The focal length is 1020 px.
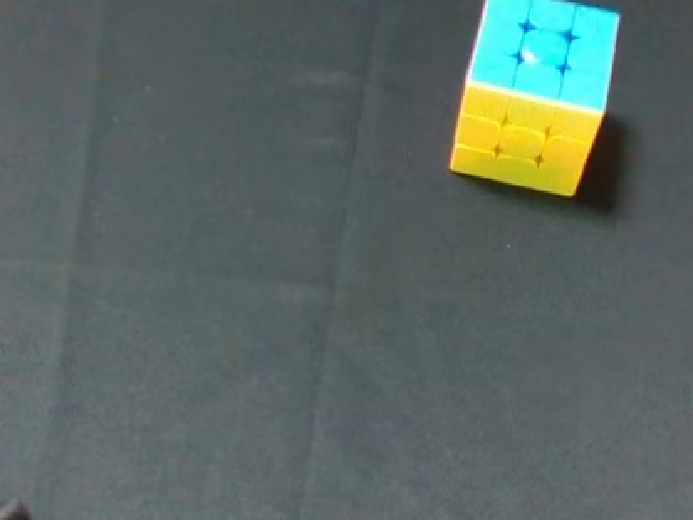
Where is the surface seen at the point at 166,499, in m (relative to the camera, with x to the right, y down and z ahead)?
(-0.063, 0.084, 0.363)

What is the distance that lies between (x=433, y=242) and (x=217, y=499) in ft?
0.460

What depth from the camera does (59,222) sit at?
1.390 feet

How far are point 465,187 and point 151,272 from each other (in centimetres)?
13.9

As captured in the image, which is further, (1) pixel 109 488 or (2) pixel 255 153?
(2) pixel 255 153

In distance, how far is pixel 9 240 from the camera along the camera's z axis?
417 millimetres

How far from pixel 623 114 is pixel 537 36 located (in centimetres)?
8.4

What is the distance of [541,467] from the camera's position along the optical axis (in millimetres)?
376

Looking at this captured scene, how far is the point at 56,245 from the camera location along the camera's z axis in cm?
41.7

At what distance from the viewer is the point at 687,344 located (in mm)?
409

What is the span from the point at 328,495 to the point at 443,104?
0.195 meters

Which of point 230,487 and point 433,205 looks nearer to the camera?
point 230,487

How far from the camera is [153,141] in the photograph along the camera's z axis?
1.472ft

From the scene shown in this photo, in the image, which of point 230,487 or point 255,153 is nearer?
point 230,487

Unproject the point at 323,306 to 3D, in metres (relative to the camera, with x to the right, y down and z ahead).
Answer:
(-0.009, 0.018, 0.409)

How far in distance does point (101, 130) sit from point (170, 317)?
0.099 m

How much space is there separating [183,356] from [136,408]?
2.7cm

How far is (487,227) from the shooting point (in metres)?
0.435

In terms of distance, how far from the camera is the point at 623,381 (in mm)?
397

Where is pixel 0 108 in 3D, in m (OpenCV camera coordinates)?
(-0.147, -0.065, 0.454)

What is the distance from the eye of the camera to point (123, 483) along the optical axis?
0.365m
